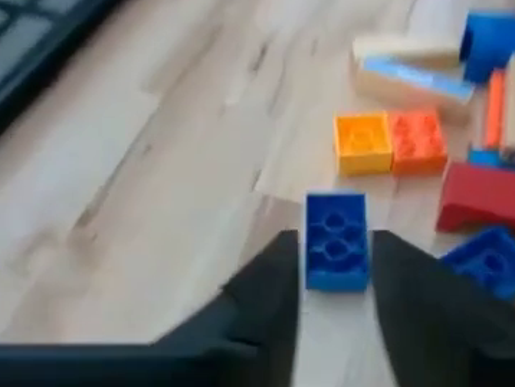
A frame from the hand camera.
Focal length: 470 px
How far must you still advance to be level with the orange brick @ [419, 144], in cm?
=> 16.9
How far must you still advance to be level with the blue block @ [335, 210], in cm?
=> 13.4
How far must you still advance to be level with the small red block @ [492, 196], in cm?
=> 12.6
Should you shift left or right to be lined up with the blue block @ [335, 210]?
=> right
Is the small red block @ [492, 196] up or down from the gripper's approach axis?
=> down
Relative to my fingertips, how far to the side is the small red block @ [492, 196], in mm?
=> 94 right
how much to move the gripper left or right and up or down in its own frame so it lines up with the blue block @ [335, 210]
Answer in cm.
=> 1.4 right and 5.0 down
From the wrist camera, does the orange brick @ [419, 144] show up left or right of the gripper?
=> right
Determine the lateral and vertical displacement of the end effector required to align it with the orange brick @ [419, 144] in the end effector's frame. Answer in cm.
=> 6.6 right and 2.4 down
